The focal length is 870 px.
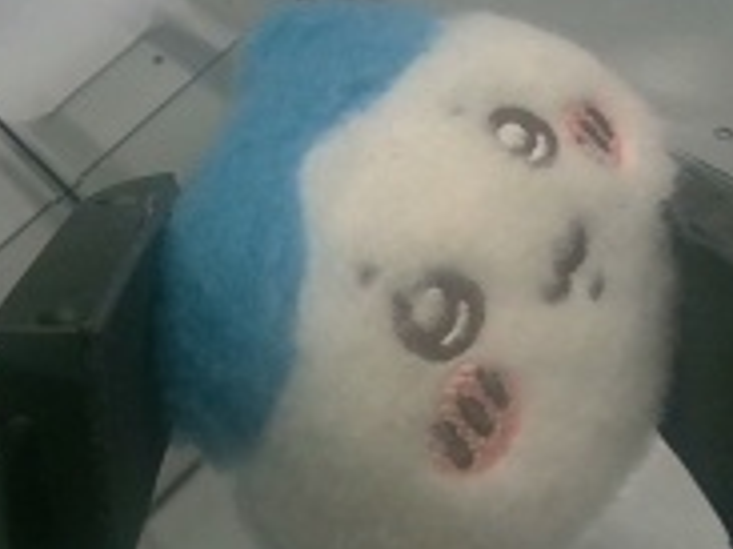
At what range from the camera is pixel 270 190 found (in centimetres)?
6.9

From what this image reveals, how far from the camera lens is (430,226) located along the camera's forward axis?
7.0 cm

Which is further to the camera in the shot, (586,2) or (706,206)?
(586,2)

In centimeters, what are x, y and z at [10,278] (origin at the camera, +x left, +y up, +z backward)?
(8.6, -0.1, -20.8)

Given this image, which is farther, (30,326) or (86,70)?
(86,70)

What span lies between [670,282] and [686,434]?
0.051 ft

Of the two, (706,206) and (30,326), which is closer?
(30,326)

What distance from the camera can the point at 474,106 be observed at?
0.236ft

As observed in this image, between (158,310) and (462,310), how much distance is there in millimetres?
30

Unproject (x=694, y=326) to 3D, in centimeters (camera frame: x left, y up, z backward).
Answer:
(-3.2, -0.5, -8.7)

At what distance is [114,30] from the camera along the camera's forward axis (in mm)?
237

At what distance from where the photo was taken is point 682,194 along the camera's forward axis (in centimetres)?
9.1

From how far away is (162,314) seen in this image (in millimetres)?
84

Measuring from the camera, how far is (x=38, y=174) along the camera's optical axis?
0.738 feet

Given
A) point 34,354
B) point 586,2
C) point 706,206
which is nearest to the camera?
point 34,354

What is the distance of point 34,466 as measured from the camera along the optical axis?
7.0 centimetres

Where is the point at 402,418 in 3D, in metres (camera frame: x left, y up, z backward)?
(-0.003, -0.013, -0.078)

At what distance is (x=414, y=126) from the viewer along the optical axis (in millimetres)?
69

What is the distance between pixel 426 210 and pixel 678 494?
0.100 metres

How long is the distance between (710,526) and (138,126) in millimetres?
163

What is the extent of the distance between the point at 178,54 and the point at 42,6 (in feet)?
0.123

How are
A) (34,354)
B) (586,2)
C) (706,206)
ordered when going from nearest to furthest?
(34,354)
(706,206)
(586,2)

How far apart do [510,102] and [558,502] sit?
3.8 cm
